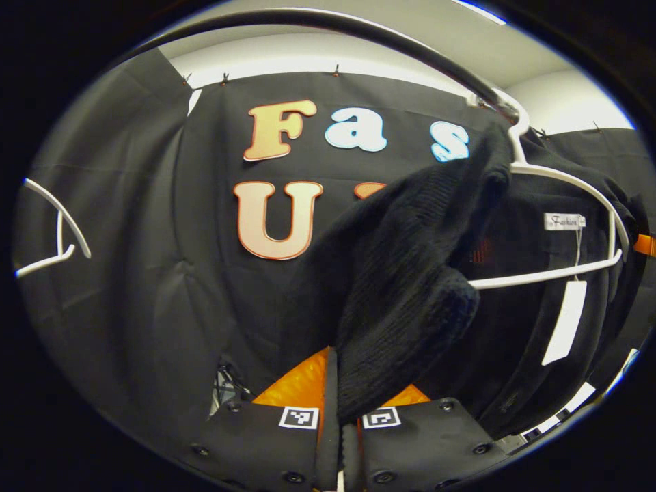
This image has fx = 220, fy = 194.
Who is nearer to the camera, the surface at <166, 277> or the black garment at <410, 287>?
black garment at <410, 287>
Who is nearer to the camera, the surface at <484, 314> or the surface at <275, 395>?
surface at <275, 395>
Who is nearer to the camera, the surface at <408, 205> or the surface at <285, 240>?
surface at <408, 205>
